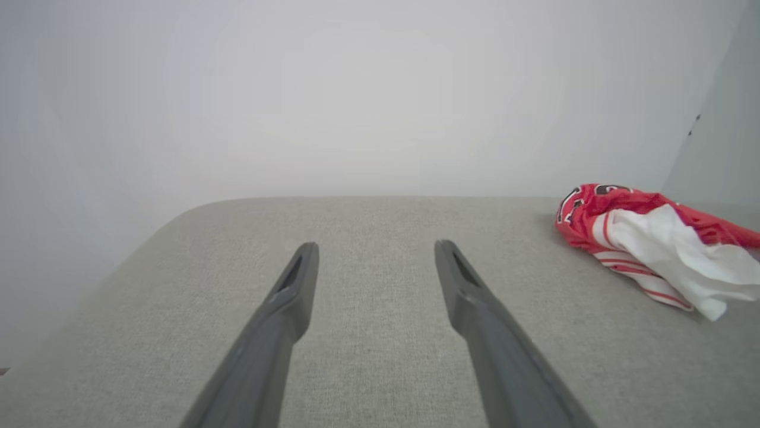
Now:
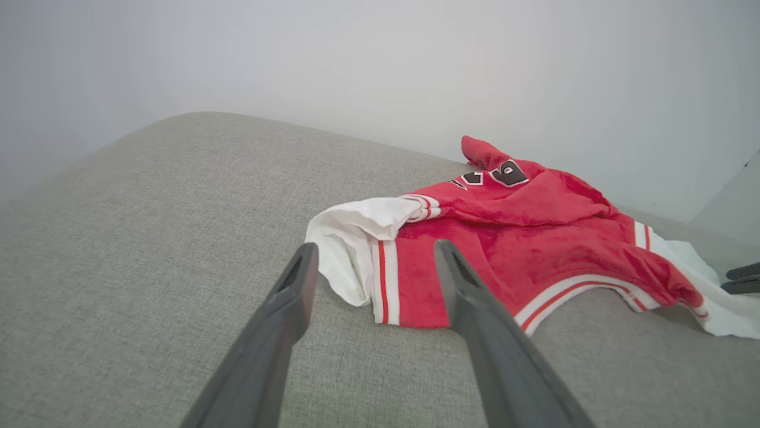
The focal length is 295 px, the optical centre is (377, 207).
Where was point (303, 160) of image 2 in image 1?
[310, 230]
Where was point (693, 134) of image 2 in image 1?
[634, 121]
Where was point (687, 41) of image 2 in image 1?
[603, 50]
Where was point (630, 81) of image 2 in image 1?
[567, 93]
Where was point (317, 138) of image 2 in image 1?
[316, 206]
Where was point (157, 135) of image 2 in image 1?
[175, 237]
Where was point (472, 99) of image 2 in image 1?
[438, 139]
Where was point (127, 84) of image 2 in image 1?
[127, 193]
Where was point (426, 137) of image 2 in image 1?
[407, 179]
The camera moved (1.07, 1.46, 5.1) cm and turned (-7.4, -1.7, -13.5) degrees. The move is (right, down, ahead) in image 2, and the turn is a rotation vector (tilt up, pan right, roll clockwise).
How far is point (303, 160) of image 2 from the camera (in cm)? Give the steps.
Same point in image 1: (310, 230)
Lens distortion: small
With the camera's turn undone = (310, 230) rotated by (7.4, 1.7, 13.5) degrees = (320, 177)
Parallax in x = 320 - 303 = 17 px
Pixels from centre = 320 - 377 = -57 px
Depth = (focal length · move right - pixels from centre · move ahead) / parallax = (295 · 1.07 - (-57) · 5.1) / 17 = (315.65 - (-290.7)) / 17 = 606.35 / 17 = 35.7 cm
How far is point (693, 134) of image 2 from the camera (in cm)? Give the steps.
Same point in image 1: (634, 121)
Lens distortion: too large to triangulate
Estimated depth ≈ 52.3 cm
